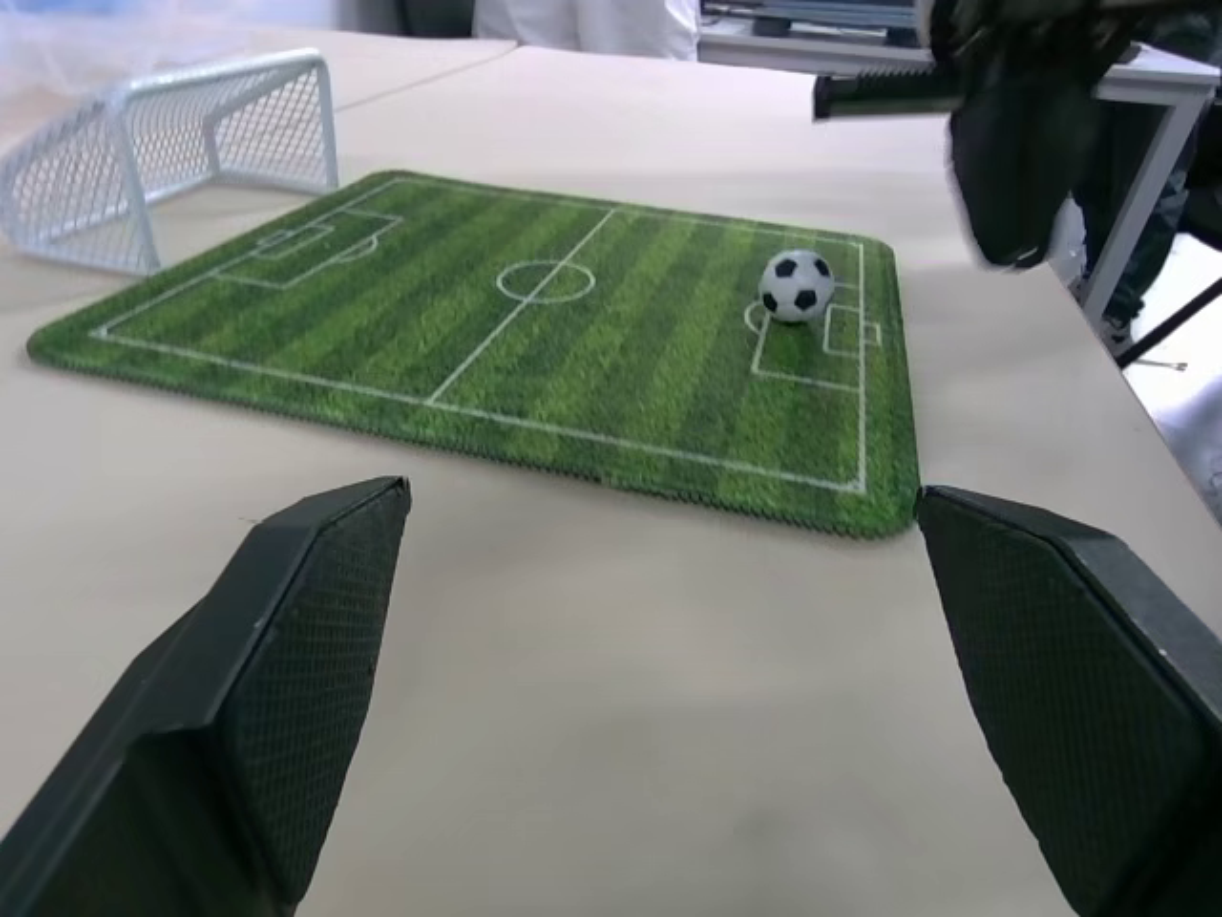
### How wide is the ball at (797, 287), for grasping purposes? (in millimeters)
Just about 24 mm.

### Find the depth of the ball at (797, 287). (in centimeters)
It's 23.3 cm away.

